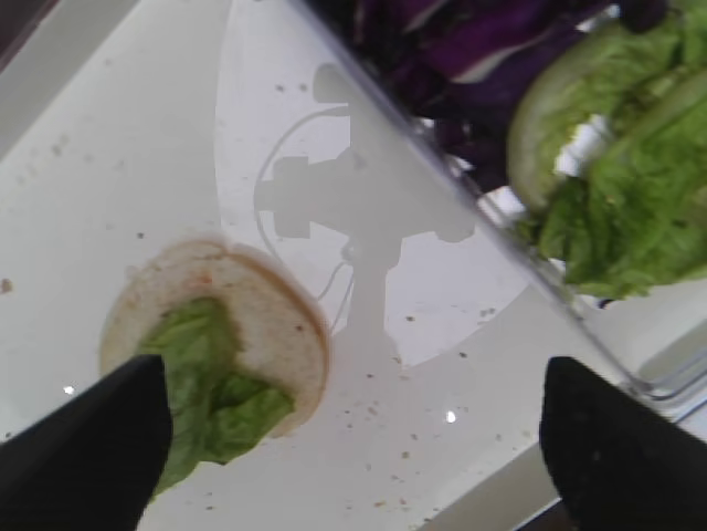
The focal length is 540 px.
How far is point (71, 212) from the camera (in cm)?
20.8
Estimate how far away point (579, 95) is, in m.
0.179
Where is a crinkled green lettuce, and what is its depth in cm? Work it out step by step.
Pixel: (224, 409)
Edges: (156, 327), (231, 459)
Apparent size = √((231 - 156)² + (459 - 327)²) = 152 px
Real size ≈ 5.8 cm
Depth = focal length · real size / apparent size = 540 · 5.8 / 152 = 20.6 cm
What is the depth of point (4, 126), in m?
0.196
